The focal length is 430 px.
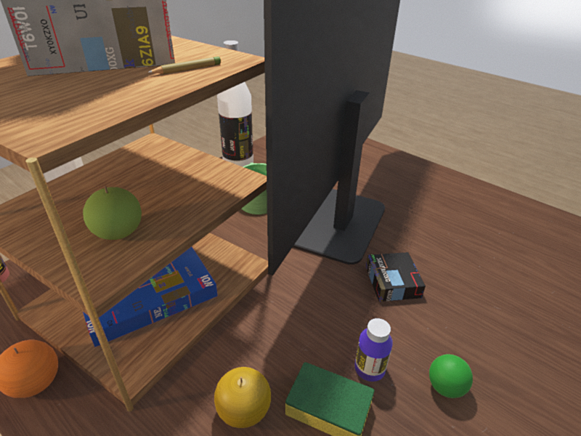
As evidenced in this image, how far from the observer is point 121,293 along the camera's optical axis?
48.2 cm

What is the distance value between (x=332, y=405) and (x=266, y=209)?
46.5 centimetres

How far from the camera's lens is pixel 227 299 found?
71.0 cm

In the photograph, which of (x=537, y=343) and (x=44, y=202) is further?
(x=537, y=343)

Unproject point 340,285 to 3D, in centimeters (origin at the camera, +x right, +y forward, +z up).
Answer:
(9.0, 76.0, -12.1)

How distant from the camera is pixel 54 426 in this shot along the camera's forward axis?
553 millimetres

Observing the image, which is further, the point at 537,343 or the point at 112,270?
the point at 537,343

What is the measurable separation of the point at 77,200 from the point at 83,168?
89 mm

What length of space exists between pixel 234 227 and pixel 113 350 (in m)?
0.342

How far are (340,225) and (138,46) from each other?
0.504m

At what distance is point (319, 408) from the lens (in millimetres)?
544

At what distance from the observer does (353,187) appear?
2.714ft

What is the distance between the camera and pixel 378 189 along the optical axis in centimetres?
100.9

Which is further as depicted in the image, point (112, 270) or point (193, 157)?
point (193, 157)

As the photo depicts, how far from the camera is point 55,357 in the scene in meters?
0.587

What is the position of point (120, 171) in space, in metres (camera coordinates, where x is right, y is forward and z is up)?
(-0.268, 0.677, 0.074)

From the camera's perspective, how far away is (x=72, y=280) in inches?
19.21

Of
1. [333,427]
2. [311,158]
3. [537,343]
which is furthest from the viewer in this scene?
[537,343]

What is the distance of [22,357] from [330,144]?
532 millimetres

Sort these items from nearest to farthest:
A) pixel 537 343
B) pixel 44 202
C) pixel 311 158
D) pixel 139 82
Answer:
1. pixel 44 202
2. pixel 139 82
3. pixel 311 158
4. pixel 537 343

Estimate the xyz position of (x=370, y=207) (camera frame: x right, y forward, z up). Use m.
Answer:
(0.175, 0.934, 0.023)

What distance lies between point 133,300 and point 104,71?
1.121ft

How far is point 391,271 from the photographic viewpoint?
2.451 feet
